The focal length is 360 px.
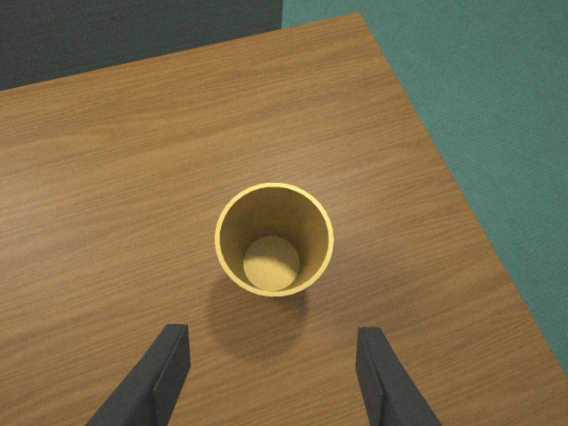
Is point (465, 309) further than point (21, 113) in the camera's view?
No

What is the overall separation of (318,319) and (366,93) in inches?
9.21

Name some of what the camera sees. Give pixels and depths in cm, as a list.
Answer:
- cup (273, 239): 30.5 cm

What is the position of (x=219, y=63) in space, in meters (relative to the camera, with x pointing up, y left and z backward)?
(0.157, 0.068, -0.373)

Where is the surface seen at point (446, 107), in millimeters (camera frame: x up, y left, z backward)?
(418, -647, -1412)

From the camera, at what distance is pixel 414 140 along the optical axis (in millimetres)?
353

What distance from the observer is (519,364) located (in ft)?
0.932

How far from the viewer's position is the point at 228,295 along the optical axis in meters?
0.290

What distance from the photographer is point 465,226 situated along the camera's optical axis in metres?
0.324

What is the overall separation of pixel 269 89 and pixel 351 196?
0.464 feet

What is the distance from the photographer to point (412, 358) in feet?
0.921

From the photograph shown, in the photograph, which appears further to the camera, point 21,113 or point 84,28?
point 84,28

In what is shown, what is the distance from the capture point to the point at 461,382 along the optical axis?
0.909ft

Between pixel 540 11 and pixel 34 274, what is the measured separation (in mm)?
2168

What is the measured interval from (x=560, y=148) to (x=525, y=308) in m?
1.418

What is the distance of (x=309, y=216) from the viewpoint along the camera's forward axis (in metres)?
0.252

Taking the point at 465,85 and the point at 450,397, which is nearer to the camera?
the point at 450,397

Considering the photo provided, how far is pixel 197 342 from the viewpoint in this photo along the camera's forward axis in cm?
27.6
